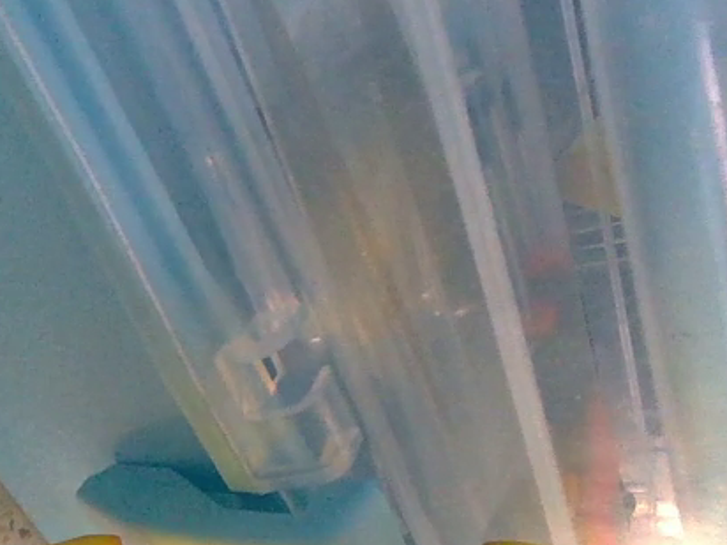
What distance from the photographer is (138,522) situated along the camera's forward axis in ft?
0.322

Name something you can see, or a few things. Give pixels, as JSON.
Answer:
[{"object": "latch", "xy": [288, 410]}]

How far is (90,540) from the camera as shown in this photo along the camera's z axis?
0.266ft

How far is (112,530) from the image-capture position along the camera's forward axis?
0.104 metres

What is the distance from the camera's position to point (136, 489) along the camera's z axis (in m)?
0.104

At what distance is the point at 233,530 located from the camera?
9.2cm
